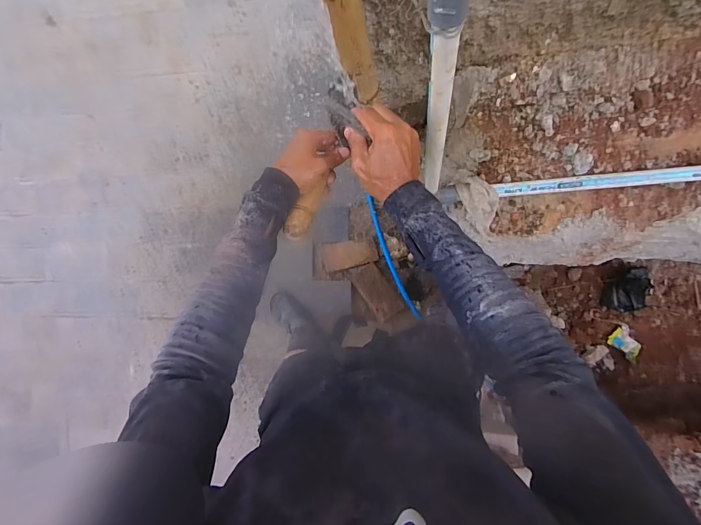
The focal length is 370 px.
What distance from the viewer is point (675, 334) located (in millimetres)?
1323

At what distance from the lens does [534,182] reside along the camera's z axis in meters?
0.685

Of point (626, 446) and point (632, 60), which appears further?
point (632, 60)

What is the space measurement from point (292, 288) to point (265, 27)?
115.8cm

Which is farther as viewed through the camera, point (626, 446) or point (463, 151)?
point (463, 151)

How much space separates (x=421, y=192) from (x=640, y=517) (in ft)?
1.053

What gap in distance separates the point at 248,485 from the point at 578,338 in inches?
55.73

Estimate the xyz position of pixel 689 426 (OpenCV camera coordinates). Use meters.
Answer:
(0.896, 0.433, 0.973)

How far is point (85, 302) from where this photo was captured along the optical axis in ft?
5.222

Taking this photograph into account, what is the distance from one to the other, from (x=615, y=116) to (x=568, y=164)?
0.111 meters

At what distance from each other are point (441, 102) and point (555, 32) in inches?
13.77

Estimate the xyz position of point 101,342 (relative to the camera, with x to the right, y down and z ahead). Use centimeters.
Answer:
(-107.9, 34.7, 159.7)

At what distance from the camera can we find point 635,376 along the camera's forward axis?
131.2cm

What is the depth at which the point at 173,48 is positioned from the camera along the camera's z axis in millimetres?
1622

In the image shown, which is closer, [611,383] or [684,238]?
[684,238]

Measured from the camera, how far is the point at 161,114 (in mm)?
1602

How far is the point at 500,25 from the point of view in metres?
0.574

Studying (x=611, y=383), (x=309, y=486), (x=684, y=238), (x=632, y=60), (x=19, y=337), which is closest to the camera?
(x=309, y=486)

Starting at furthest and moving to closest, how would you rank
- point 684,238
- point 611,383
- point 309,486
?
point 611,383
point 684,238
point 309,486

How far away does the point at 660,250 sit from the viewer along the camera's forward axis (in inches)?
31.80

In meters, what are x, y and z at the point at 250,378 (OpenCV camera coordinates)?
(-0.399, 0.462, 1.464)

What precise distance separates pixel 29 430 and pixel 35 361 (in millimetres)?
301

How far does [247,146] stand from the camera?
1538 mm
